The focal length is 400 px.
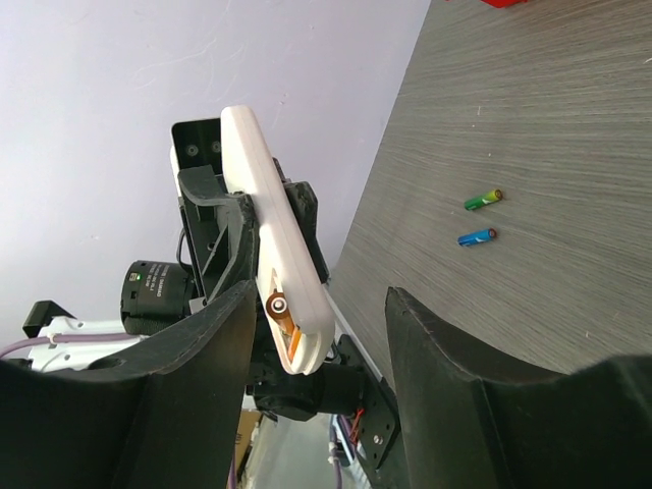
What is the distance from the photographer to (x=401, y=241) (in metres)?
0.53

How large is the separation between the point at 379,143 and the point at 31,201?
0.59 meters

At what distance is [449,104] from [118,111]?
0.49 metres

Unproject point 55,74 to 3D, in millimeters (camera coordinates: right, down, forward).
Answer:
(-401, -249, 581)

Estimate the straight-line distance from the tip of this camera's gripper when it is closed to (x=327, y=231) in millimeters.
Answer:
614

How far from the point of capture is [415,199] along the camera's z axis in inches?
20.67

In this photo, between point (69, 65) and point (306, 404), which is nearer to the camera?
point (306, 404)

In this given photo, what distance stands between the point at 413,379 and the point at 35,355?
1.378 feet

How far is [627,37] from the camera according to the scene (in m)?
0.30

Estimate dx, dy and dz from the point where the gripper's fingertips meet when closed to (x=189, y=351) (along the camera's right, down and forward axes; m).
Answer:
(-0.026, 0.004, -0.067)

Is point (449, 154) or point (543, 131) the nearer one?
point (543, 131)

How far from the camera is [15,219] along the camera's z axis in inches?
24.81

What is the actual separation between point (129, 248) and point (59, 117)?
0.745 ft

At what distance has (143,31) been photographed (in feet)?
1.94

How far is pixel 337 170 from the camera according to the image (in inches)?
28.69

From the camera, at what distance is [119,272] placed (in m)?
0.70

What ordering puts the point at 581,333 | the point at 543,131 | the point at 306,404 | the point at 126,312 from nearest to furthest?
the point at 581,333 < the point at 126,312 < the point at 543,131 < the point at 306,404

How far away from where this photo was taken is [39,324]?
402 mm

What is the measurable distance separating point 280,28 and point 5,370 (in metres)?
0.70

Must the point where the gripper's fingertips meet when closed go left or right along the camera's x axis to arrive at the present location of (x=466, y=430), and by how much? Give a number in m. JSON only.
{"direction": "right", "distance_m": 0.025}

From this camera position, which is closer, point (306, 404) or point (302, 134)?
point (306, 404)

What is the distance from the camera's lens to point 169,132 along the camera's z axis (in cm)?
64.5

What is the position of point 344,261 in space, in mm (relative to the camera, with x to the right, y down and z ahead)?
(30, 30, 695)

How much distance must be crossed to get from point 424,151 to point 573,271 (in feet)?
0.94

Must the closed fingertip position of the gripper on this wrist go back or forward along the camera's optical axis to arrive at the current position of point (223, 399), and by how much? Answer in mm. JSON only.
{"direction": "back", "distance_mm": 47}

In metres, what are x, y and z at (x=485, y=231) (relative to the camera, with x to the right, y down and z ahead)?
(0.148, -0.012, 0.372)

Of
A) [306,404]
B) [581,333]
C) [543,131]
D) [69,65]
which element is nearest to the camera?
[581,333]
